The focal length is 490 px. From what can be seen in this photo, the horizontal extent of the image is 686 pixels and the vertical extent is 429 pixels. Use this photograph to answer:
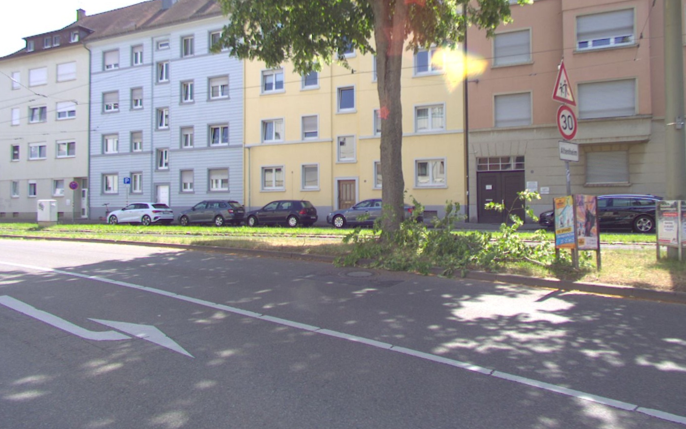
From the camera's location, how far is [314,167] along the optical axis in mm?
29837

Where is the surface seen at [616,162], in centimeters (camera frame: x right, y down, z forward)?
(1292, -238, 2275)

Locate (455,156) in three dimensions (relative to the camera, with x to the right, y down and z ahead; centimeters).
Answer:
(601, -301, 2587)

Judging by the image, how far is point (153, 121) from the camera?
35372 mm

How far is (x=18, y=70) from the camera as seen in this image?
41869mm

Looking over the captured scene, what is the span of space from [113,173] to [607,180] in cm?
3305

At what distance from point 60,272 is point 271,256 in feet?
13.6

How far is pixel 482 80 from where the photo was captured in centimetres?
2515

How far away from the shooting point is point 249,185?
31.5 m

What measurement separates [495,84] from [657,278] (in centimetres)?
1987

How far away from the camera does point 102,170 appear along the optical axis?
37510mm

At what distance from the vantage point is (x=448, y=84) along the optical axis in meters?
25.9

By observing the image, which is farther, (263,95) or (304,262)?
(263,95)

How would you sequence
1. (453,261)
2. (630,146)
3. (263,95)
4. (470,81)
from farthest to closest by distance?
(263,95)
(470,81)
(630,146)
(453,261)

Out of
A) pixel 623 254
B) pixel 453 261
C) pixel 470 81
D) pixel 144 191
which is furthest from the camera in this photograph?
pixel 144 191

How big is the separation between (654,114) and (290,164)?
19.5m

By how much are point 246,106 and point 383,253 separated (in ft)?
78.7

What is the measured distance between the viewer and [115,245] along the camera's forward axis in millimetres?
14872

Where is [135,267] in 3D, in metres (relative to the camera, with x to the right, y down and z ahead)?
(-4.17, 1.02, 10.06)

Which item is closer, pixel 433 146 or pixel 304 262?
pixel 304 262

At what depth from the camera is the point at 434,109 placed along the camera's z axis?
26.8 m

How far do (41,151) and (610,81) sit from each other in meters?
41.7

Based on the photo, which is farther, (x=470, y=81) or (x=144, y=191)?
(x=144, y=191)
